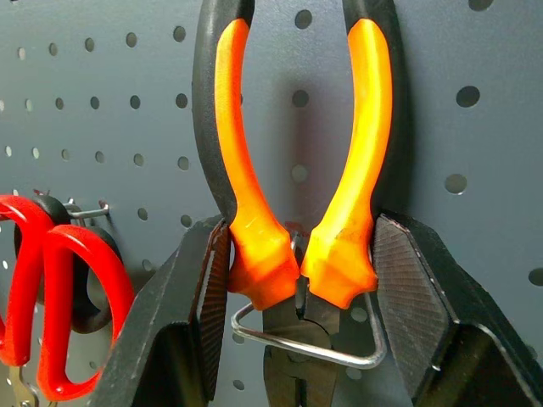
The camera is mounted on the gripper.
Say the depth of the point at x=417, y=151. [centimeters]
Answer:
10.5 centimeters.
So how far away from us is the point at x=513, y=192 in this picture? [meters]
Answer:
0.099 meters.
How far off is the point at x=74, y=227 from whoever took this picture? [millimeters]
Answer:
138 millimeters.
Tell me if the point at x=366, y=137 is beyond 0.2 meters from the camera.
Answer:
No.
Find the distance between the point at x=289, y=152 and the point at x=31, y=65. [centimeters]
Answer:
14.3 centimeters.
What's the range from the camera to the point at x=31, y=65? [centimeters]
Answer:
16.7 centimeters.
